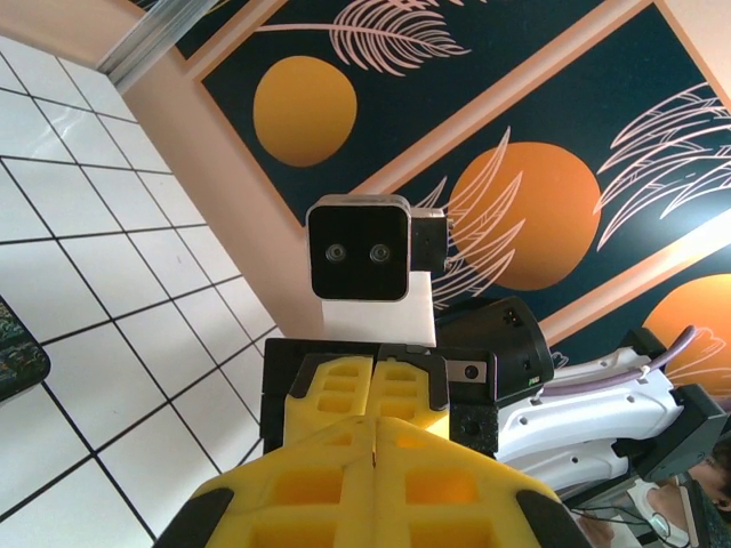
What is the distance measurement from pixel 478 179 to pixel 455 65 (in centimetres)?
17.9

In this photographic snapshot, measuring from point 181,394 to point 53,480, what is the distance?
15.6 centimetres

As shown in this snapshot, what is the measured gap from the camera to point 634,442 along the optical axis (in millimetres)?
392

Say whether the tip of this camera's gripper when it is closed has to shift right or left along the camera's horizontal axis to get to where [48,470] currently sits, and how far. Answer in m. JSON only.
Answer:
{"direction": "left", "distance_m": 0.229}

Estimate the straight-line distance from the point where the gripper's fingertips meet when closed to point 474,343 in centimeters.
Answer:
17.8

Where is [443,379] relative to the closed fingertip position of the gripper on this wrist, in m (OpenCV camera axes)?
(0.026, 0.001, 0.061)

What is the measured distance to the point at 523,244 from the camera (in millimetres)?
722

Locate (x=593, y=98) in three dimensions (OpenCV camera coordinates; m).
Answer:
(0.345, -0.267, 0.671)

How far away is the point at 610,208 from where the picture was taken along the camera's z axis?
0.693 metres

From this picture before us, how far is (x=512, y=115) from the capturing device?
69.5 centimetres

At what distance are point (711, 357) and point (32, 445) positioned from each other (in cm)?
88.5

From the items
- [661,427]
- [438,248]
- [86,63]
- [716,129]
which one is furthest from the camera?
[86,63]

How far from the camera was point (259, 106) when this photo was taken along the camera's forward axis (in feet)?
2.503

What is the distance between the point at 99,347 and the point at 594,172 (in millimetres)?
696

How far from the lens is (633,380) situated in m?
0.360

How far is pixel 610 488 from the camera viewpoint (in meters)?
0.423

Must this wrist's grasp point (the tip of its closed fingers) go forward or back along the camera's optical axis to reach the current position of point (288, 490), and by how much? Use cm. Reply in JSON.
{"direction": "back", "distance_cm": 2.2}

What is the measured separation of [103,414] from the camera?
384mm

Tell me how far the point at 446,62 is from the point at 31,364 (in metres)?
0.667

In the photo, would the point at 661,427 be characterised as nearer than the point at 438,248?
No

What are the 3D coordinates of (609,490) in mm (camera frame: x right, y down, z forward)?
(234, 203, 425)

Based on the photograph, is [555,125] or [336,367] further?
[555,125]

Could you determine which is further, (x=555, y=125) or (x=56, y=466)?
(x=555, y=125)

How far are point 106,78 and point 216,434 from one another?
610 mm

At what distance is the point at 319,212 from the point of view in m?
0.178

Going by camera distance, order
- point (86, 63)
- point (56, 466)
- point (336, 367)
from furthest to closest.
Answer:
point (86, 63)
point (56, 466)
point (336, 367)

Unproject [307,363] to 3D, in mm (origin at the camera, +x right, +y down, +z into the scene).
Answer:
(-20, 32, 167)
